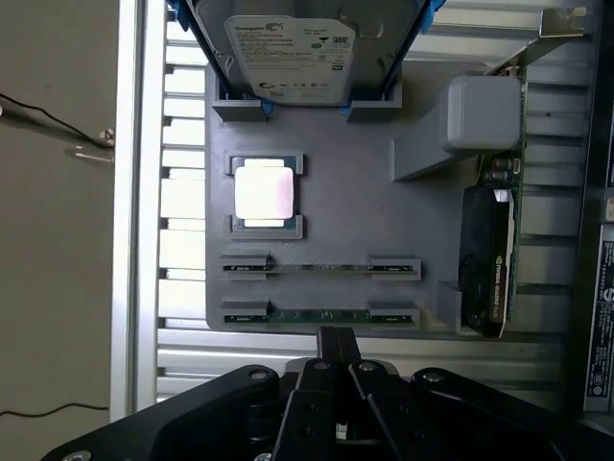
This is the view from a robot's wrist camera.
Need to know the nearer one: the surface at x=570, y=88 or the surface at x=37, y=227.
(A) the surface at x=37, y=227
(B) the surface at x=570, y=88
(B)
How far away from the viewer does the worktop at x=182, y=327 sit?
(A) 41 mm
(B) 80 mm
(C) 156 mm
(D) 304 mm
(D)
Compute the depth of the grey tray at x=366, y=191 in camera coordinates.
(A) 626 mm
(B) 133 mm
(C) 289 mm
(C)
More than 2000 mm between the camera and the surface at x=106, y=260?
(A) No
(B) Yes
(A)
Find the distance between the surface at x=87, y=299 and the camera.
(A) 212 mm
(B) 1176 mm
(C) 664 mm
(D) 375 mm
(B)
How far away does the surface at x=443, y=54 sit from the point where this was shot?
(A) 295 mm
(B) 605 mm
(A)
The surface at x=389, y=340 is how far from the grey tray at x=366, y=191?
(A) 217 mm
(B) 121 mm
(B)
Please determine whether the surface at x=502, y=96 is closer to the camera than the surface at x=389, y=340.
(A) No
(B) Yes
(B)
